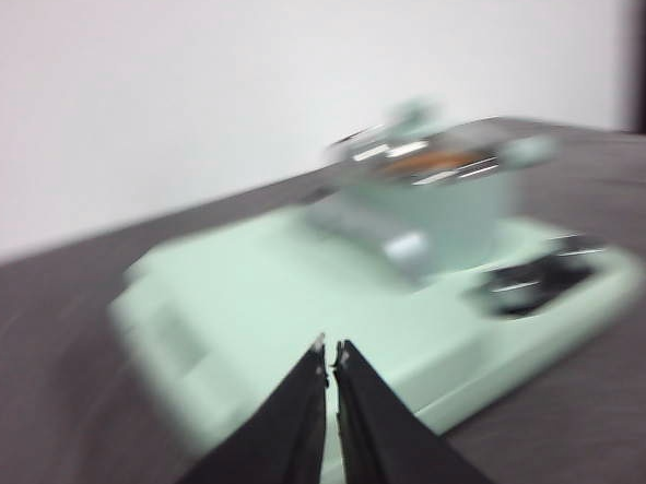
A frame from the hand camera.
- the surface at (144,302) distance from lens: 0.374 metres
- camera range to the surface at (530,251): 0.430 metres
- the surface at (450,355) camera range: 0.278 metres
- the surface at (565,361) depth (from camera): 0.386 metres
